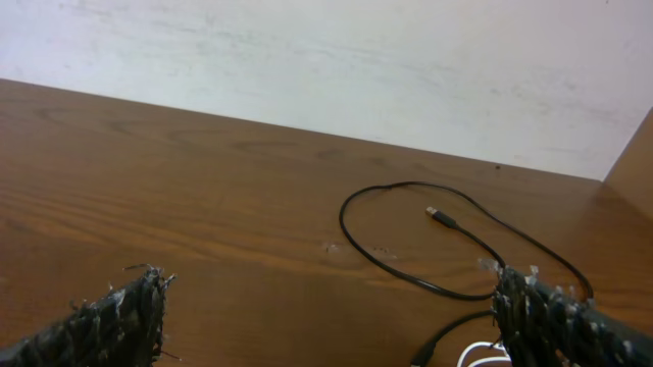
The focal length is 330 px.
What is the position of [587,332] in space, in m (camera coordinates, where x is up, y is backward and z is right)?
(-0.029, -0.062, 0.050)

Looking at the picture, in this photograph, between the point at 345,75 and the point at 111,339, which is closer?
the point at 111,339

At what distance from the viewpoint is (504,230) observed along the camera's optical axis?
0.44 metres

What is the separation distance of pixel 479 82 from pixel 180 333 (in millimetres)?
544

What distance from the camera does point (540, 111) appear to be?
559 mm

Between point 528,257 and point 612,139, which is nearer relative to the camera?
point 528,257

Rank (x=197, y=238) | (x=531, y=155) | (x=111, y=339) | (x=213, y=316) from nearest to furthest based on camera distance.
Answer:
(x=111, y=339) < (x=213, y=316) < (x=197, y=238) < (x=531, y=155)

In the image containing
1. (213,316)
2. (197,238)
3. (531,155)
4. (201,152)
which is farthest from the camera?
(531,155)

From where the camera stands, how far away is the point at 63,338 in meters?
0.06

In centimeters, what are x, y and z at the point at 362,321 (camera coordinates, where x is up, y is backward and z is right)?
(-12.1, -28.6, 3.4)

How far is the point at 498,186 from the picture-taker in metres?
0.55

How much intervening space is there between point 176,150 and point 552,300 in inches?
19.21

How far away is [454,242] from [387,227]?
84 mm

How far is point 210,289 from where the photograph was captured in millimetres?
290

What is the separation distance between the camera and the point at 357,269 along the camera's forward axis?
0.34 m

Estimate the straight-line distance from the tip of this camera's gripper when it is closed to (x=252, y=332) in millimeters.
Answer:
195

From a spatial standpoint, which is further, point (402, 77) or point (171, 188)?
point (402, 77)

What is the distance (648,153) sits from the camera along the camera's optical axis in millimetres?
551

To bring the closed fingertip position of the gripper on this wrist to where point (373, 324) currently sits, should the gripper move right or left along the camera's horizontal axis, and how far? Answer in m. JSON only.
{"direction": "right", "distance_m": 0.044}

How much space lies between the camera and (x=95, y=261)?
0.29m

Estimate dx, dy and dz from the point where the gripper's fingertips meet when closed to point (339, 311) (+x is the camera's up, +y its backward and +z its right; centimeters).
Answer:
(-7.9, -19.6, 1.4)

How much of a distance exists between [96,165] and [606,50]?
2.485 ft

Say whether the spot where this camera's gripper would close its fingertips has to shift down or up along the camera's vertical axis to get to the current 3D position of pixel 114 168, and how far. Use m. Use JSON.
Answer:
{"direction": "up", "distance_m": 0.052}

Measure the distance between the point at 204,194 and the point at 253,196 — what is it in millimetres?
58

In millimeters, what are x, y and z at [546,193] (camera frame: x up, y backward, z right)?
(-19, -554, 376)

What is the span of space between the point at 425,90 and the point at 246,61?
11.88 inches

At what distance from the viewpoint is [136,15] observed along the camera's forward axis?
1.697 ft
